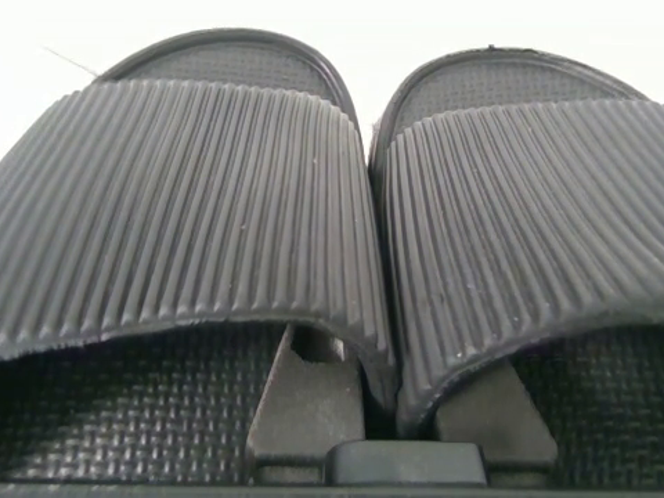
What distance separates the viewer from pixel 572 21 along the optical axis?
299mm

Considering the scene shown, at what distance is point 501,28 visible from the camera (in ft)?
0.991

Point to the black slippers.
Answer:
(208,194)

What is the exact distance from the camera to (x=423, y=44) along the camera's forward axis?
0.988 feet

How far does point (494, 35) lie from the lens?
11.80 inches

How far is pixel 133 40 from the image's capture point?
0.340 metres

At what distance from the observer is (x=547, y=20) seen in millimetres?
302
